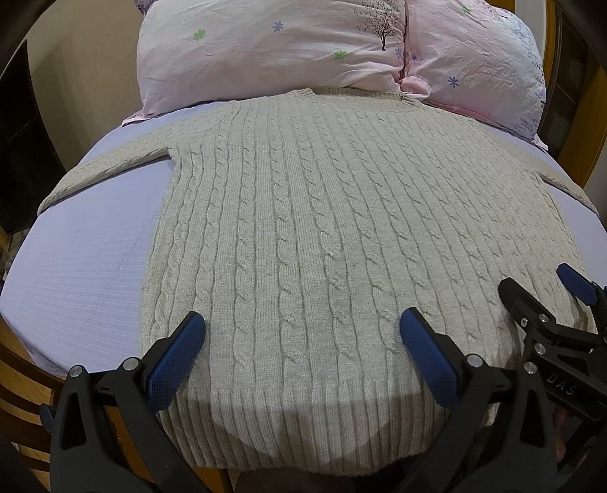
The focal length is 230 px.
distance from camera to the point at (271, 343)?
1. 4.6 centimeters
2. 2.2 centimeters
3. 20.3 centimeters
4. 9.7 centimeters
4
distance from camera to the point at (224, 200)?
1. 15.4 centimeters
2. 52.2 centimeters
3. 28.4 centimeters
1
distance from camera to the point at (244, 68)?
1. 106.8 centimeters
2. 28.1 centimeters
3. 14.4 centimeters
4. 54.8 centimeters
2
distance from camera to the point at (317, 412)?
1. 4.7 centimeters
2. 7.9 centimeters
2
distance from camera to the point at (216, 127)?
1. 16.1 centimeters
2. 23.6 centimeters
2
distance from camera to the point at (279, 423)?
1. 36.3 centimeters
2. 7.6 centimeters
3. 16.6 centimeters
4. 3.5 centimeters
2
